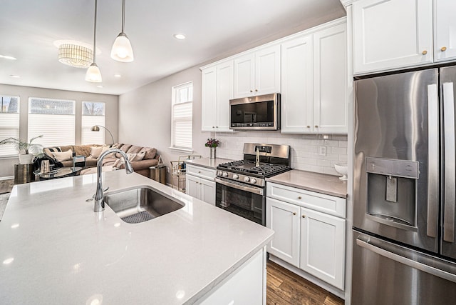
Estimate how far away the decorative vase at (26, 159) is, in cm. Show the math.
Endpoints: (18, 158), (33, 158)
Real size ≈ 36.5 cm
Size in pixels = 33 - 18 = 15 px
Focal length ≈ 210 px
Distance from the camera = focal length · real size / size in pixels = 210 · 36.5 / 15 = 511.0 cm
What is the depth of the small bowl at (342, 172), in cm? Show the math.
Endpoints: (340, 164), (340, 179)
Real size ≈ 15.4 cm
Size in pixels = 179 - 164 = 15 px
Distance from the camera = focal length · real size / size in pixels = 210 · 15.4 / 15 = 215.6 cm
